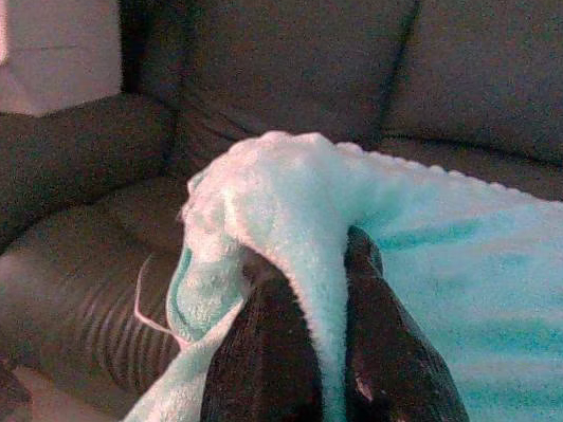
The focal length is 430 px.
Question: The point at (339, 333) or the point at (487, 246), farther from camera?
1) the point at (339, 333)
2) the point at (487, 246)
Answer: 2)

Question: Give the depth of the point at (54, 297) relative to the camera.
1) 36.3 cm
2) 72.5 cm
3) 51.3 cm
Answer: 2)

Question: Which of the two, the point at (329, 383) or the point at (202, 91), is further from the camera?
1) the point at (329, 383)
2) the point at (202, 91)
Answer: 2)

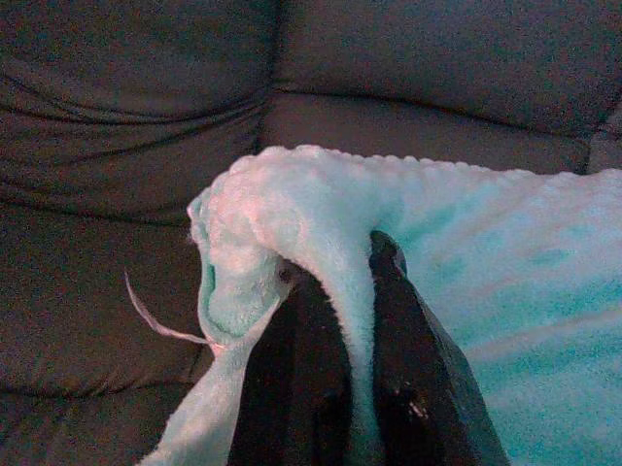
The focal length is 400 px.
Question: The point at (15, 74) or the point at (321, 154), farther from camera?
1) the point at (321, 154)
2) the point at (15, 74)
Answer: 2)

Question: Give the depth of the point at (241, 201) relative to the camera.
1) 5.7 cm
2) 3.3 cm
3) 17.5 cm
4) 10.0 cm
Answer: 4)

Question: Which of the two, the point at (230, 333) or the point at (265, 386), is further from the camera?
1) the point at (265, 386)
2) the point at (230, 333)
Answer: 2)

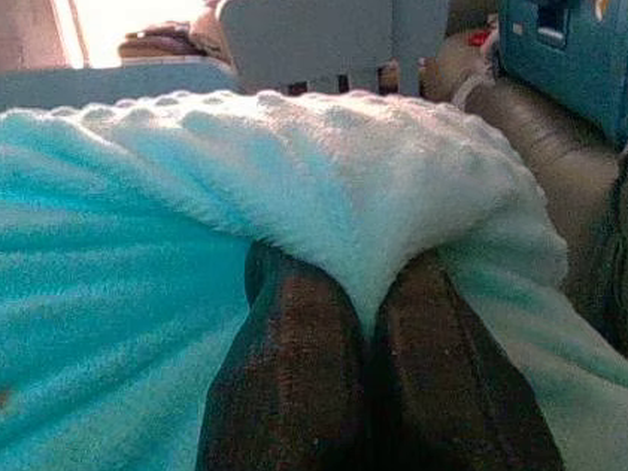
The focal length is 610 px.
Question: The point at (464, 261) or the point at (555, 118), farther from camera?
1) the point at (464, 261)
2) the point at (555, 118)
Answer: 2)

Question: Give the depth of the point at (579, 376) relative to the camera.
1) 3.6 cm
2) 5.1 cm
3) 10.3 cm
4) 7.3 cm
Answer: 3)

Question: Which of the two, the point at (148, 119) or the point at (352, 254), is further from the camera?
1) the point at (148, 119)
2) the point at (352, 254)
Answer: 1)

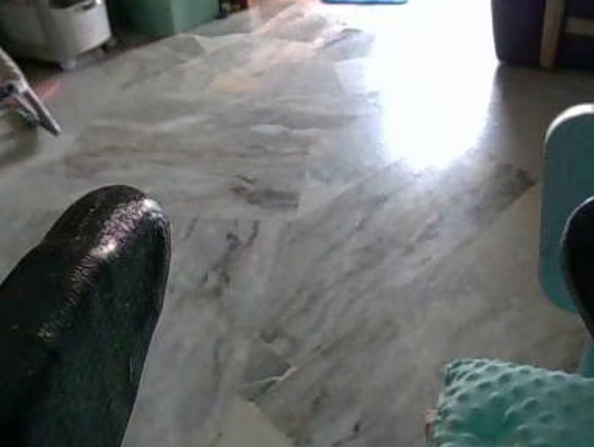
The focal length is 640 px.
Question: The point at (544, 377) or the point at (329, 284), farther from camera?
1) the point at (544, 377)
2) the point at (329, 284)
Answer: 2)

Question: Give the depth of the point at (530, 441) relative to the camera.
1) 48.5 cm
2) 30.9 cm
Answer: 1)

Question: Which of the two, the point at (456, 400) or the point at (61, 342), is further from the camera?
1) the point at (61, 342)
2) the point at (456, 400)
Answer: 2)

